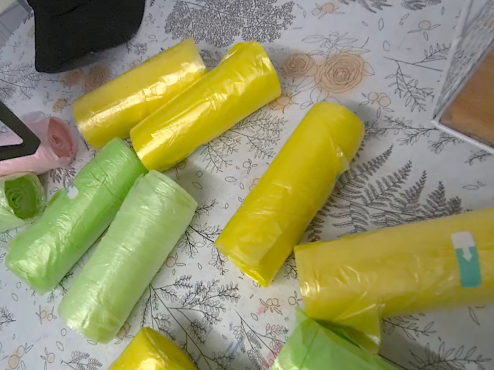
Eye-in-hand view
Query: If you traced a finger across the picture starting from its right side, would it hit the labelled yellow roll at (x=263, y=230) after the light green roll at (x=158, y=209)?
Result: no
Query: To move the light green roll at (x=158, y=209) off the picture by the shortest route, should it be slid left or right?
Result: left
